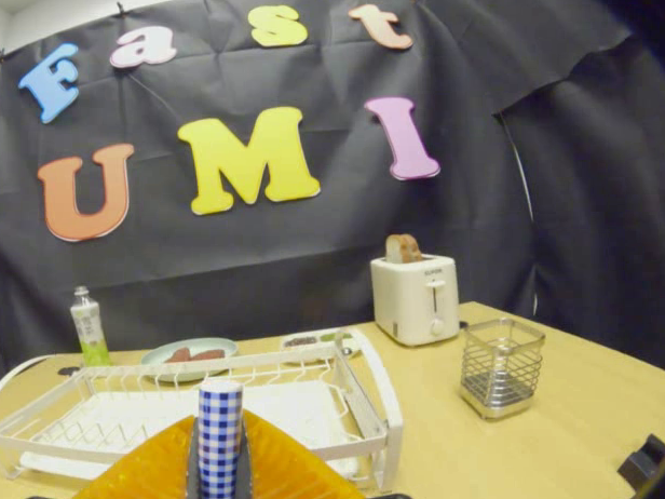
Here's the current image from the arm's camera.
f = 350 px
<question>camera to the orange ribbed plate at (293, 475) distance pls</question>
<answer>3.3 inches</answer>
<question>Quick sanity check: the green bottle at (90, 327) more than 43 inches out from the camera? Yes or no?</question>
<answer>no</answer>
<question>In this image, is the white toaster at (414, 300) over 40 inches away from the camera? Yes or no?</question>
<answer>no</answer>
